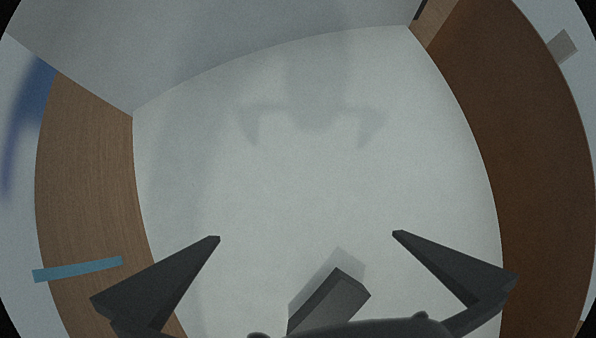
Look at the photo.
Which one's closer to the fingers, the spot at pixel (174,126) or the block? The block
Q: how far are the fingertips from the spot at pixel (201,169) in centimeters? 18 cm
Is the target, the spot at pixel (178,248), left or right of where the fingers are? Left
